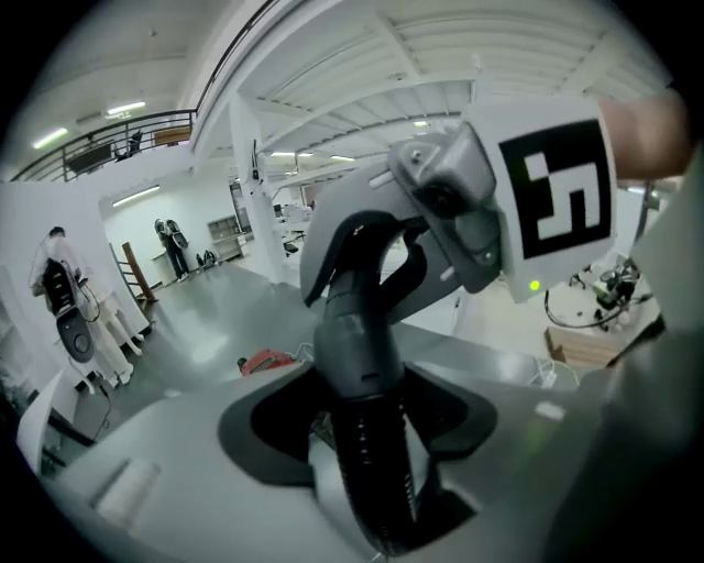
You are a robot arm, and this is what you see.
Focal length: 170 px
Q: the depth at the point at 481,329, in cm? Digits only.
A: 147
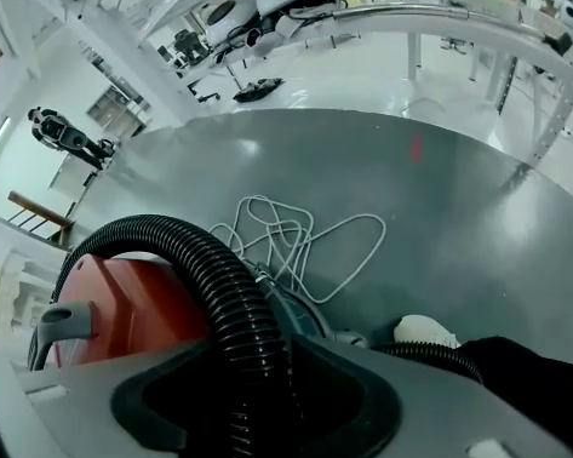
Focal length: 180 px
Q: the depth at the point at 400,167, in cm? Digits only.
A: 53
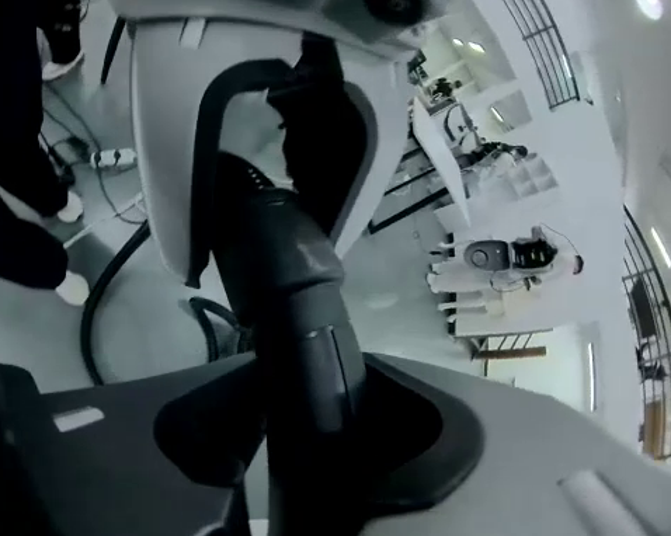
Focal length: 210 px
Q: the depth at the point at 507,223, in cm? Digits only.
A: 251
